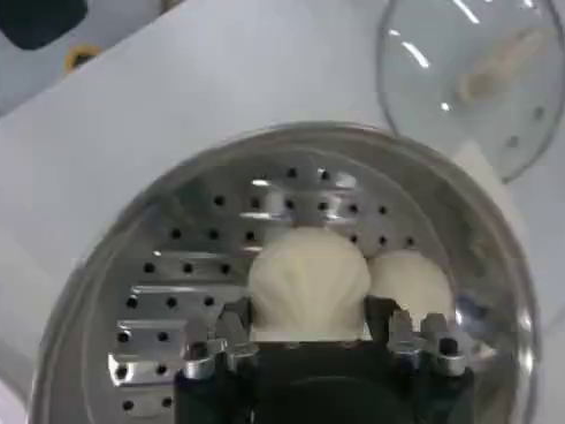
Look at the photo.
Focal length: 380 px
### How far does pixel 390,169 lie from the point of view of this shot? Answer in a sentence.
The distance from the camera to pixel 390,169 is 275 millimetres.

### distance camera pixel 556,206
Answer in a sentence.
From where the picture was taken, pixel 556,206 is about 516 millimetres away.

### Find the distance between pixel 9,366 and the camera. Answer in a sentence.
The scene depth at pixel 9,366 is 361 millimetres.

### So how far away from us is pixel 23,236 in this picture? Answer in a sentence.
The image puts pixel 23,236 at a depth of 362 millimetres.

### Camera distance of pixel 37,62? Answer in a sentence.
As far as I can tell, pixel 37,62 is 819 millimetres from the camera.

### Length of the straight line joining pixel 412,294 and pixel 404,255? Answer in a sentence.
Measured point to point, pixel 412,294 and pixel 404,255 are 35 millimetres apart.

